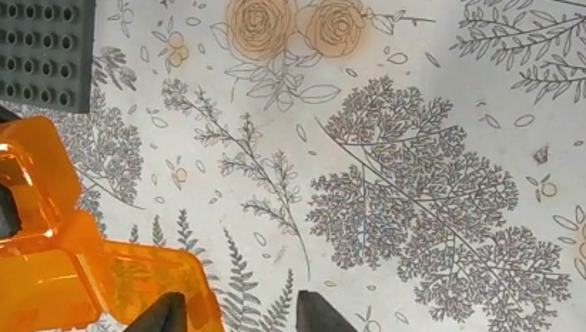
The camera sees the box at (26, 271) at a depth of 157 mm.
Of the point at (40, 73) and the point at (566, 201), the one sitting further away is the point at (40, 73).
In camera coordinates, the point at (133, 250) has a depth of 162 mm.
